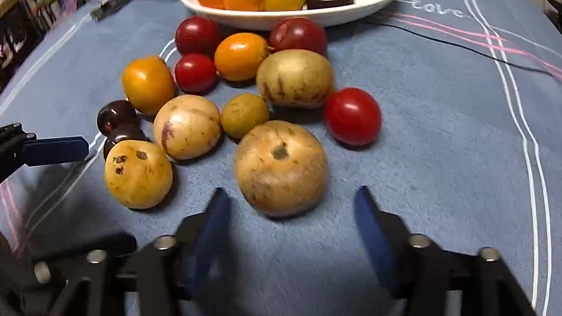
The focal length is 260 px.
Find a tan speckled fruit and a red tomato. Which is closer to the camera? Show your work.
Tan speckled fruit: at (136, 171), depth ≈ 10.4 cm
Red tomato: at (353, 117), depth ≈ 12.7 cm
Comparison: 10.4 < 12.7
Closer: tan speckled fruit
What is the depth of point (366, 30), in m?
0.209
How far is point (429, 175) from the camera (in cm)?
12.4
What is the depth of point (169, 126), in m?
0.122
